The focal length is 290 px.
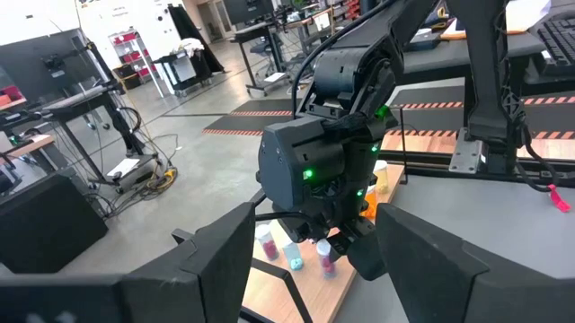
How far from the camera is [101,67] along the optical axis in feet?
9.102

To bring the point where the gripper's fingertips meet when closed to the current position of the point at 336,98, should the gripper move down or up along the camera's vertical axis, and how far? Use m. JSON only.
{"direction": "up", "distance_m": 0.082}

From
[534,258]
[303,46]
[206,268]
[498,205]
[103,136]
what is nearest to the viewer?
[206,268]

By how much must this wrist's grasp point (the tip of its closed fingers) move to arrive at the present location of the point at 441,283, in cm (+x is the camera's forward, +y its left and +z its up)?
(-4.2, -2.5, -0.9)

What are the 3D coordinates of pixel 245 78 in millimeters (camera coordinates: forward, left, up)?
(5292, 809, 1561)

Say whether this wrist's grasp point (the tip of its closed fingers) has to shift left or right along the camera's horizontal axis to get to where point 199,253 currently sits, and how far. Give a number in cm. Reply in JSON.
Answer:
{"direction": "left", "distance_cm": 3.1}

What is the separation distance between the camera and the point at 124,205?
106.86 inches

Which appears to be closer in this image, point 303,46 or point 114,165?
point 114,165

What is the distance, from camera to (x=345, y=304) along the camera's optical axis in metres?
0.447

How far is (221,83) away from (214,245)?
5921 mm

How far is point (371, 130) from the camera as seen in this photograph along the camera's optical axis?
0.895ft

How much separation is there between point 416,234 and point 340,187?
0.224m

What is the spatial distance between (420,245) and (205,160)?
312.4 cm

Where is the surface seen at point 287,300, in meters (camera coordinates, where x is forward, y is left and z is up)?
(0.431, 0.005, -0.202)

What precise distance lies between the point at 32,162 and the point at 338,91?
3313 mm

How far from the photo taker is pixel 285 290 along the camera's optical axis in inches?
17.51

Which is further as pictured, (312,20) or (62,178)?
(312,20)

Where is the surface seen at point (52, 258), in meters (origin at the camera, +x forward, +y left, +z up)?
(2.110, 1.743, -0.696)

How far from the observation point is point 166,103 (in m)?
5.580

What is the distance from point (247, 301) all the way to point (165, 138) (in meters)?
3.917

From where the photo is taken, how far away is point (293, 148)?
0.253m

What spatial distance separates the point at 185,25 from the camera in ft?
17.715

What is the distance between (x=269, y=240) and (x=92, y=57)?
320.0 centimetres

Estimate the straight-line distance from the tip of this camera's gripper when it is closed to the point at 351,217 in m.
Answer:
0.240

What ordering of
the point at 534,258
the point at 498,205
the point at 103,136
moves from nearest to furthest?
1. the point at 534,258
2. the point at 498,205
3. the point at 103,136

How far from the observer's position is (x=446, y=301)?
0.066m

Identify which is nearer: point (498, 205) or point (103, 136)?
point (498, 205)
